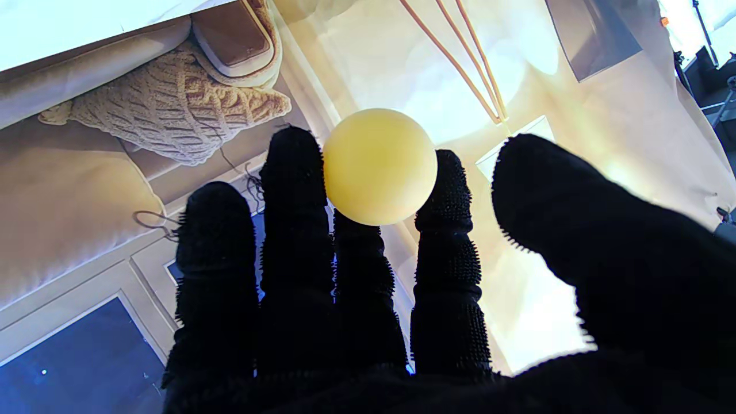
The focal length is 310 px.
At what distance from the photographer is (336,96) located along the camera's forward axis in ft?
1.78

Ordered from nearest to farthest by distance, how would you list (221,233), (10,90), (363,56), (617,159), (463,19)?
(221,233) → (10,90) → (363,56) → (463,19) → (617,159)

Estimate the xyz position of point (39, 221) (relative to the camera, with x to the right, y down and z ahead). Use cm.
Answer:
(-43.0, 1.9, 40.7)

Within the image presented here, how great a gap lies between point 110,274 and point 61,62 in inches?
11.03

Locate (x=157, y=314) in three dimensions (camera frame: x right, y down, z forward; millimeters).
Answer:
(-291, 150, 435)

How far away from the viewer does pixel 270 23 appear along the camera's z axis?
1.702 ft

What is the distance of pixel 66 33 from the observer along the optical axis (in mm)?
325

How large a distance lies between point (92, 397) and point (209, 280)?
0.51 metres

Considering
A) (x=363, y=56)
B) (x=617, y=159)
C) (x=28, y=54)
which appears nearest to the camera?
(x=28, y=54)

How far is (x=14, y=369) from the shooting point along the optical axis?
1.272 ft

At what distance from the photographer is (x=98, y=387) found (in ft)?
1.34

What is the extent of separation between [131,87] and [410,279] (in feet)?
1.72

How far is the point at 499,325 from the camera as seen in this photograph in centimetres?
61.0

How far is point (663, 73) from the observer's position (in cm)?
91.4

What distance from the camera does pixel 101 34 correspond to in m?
0.35

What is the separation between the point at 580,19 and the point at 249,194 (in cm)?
92.3

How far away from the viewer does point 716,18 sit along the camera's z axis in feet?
7.49

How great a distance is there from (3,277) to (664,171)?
4.643 ft

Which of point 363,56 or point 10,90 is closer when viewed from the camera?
point 10,90

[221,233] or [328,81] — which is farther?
[328,81]

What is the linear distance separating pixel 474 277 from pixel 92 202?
516mm

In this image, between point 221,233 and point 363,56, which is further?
point 363,56

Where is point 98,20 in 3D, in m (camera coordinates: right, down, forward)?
(-0.288, -0.200, 0.332)
